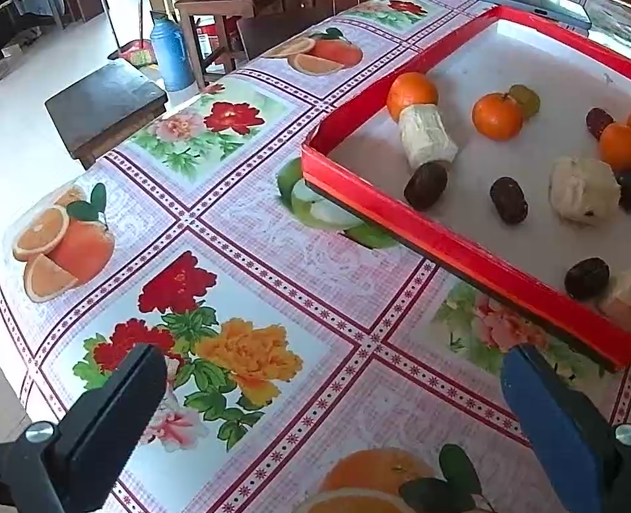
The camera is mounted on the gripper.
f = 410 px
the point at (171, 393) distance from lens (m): 0.159
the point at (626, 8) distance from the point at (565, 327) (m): 0.615
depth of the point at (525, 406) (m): 0.087
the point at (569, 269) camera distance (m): 0.167
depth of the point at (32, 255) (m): 0.208
